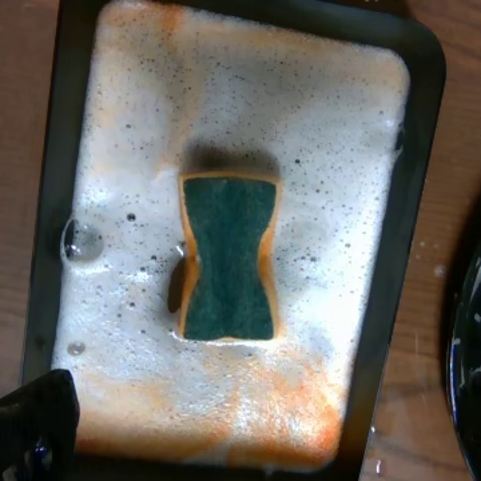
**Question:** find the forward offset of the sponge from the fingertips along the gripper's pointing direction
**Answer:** The sponge is 12.9 cm ahead.

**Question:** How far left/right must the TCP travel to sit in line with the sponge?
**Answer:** 2.1 cm to the left or so.

